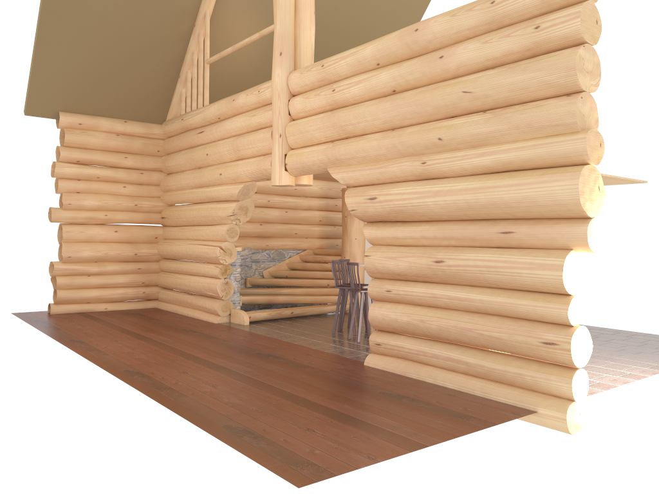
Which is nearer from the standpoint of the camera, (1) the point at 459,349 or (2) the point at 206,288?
(1) the point at 459,349

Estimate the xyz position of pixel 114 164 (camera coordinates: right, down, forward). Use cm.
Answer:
(-488, -188, 1299)

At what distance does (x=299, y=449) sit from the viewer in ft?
15.1

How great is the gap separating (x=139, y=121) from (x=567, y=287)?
10837 millimetres

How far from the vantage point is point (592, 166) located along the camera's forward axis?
5.58m

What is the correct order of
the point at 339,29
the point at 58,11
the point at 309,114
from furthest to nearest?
the point at 339,29 > the point at 58,11 > the point at 309,114

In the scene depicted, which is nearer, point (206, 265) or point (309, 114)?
point (309, 114)

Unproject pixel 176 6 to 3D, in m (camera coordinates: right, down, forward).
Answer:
(-3.21, -5.05, 12.00)

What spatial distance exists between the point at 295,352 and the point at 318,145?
3184mm

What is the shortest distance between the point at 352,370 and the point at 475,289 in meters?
2.00

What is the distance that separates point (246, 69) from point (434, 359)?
31.2 ft

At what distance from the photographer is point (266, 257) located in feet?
44.4

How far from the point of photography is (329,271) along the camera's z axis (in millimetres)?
13621

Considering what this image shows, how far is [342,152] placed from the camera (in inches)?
326

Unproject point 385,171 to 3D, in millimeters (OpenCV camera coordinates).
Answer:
(751, -1009, 7612)

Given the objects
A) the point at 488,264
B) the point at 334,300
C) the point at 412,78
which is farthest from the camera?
the point at 334,300

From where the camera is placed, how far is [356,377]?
7025 millimetres

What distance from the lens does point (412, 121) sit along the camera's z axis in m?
7.34

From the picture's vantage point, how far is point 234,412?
5568 millimetres

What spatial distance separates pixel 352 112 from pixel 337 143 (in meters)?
0.56

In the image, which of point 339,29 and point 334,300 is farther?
point 339,29

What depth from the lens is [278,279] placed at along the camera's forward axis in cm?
1314

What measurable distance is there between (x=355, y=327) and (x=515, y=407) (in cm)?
452
